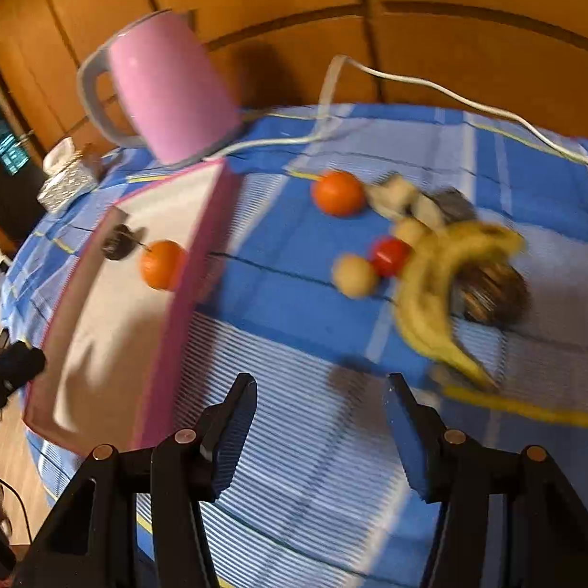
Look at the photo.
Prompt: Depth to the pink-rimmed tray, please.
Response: 8.3 inches

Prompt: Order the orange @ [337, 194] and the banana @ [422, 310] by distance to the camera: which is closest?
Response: the banana

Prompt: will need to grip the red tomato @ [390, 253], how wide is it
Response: 0.9 inches

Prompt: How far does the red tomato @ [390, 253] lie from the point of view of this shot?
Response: 7.1 inches

